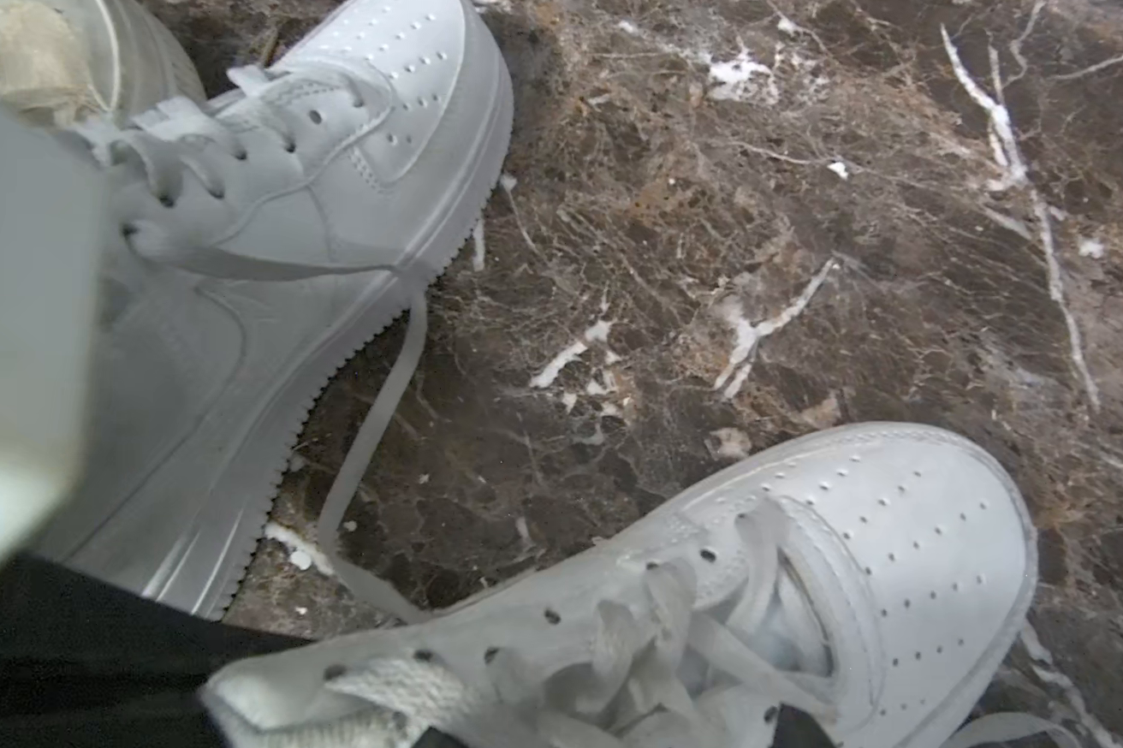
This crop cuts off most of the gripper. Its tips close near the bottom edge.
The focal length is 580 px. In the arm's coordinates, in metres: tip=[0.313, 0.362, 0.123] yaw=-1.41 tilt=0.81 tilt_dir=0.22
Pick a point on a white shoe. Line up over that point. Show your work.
White shoe: at (46, 40)
Spot straight below the gripper: (618, 731)
Error right in the image ≈ -0.226 m
Error up in the image ≈ 0.215 m
Image right, in the arm's axes = (cos(yaw), sin(yaw)) = (cos(-1.41), sin(-1.41)) = (0.160, -0.987)
Image up, in the arm's axes = (-sin(yaw), cos(yaw)) = (0.987, 0.160)
Move = error right · image right + error up · image up = -0.226 · (0.160, -0.987) + 0.215 · (0.987, 0.160) = (0.176, 0.257) m
Goal = tip + move = (0.313, 0.362) + (0.176, 0.257) = (0.489, 0.619) m
Distance to move = √(0.176² + 0.257²) = 0.311 m
Lined up before moving (within 0.02 m)? 0.311 ≥ 0.02, so no
